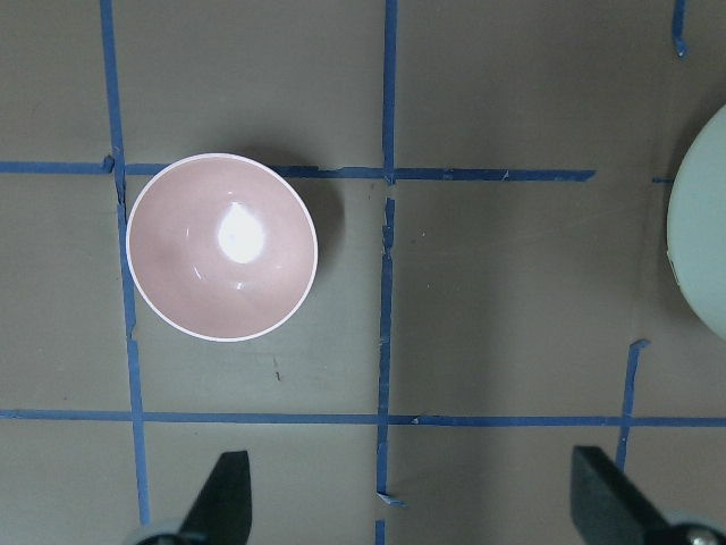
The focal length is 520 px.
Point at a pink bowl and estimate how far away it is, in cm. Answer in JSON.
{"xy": [222, 243], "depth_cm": 47.5}
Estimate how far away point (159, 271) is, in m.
0.44
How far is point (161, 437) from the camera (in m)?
0.52
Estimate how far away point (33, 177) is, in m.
0.47
